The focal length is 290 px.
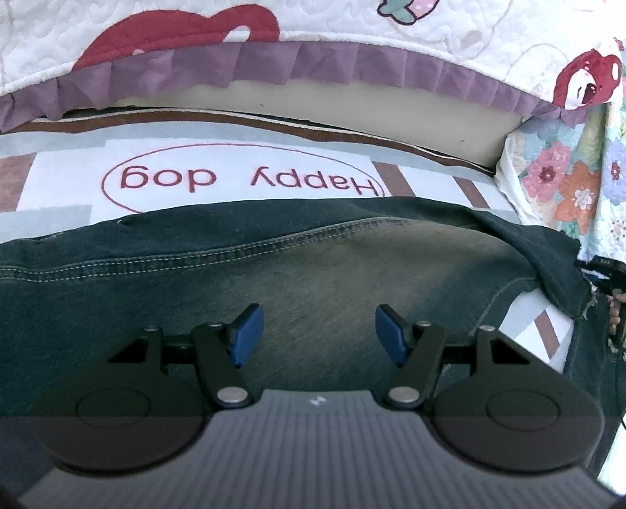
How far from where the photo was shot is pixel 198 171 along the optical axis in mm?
225

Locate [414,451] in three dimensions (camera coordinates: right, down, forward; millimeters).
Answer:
(18, 38, 43)

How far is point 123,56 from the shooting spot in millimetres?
171

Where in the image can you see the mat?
(59, 184)

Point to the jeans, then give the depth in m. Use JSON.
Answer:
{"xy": [293, 274], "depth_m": 0.194}

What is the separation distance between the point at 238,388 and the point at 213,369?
12 mm

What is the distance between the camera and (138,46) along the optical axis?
6.75 inches

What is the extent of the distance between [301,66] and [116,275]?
252 millimetres

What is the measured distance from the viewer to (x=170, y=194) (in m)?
0.20

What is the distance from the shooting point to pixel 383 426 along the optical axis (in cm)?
5.1

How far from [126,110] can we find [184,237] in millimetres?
173

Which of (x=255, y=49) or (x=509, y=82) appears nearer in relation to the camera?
(x=255, y=49)

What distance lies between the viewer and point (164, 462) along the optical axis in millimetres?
37

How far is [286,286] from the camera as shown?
7.42 inches

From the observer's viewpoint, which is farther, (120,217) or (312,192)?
(312,192)

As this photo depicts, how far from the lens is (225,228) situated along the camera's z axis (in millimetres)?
186

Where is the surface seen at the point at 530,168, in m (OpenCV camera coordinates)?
(0.436, -0.158, 0.473)

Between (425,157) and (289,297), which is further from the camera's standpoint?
(425,157)

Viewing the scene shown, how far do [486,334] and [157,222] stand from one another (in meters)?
0.18
